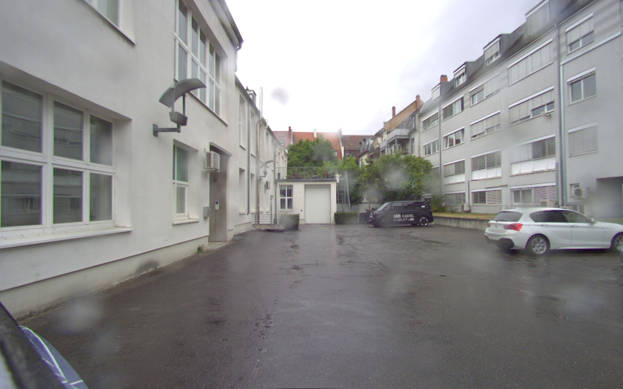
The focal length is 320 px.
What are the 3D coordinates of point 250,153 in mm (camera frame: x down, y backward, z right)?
(-2430, -20231, -3508)

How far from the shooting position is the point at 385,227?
23.6m

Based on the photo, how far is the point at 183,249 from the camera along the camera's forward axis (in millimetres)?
8865

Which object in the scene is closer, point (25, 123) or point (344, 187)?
point (25, 123)

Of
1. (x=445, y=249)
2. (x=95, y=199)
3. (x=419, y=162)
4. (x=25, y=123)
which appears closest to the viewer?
(x=25, y=123)

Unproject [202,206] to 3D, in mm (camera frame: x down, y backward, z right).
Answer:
(401, -10156, -3273)

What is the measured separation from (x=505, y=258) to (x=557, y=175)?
576 inches

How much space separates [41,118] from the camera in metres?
5.72

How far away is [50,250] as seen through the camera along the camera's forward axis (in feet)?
14.8

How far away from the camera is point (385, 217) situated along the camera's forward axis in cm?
2368

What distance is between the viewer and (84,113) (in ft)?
18.5

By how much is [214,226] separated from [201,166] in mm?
3624

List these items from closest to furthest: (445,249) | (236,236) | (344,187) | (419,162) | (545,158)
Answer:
1. (445,249)
2. (236,236)
3. (545,158)
4. (419,162)
5. (344,187)

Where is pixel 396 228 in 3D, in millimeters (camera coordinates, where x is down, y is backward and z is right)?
(2463, -23439, 6488)

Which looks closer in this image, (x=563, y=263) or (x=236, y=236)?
(x=563, y=263)

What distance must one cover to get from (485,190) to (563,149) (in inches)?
323

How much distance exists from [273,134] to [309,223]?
8655 millimetres

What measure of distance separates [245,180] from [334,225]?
1303cm

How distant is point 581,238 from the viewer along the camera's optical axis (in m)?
9.79

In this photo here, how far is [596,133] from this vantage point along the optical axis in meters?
18.0

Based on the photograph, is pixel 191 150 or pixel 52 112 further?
pixel 191 150

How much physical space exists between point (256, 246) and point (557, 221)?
9.91 meters

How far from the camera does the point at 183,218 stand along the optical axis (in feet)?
31.9
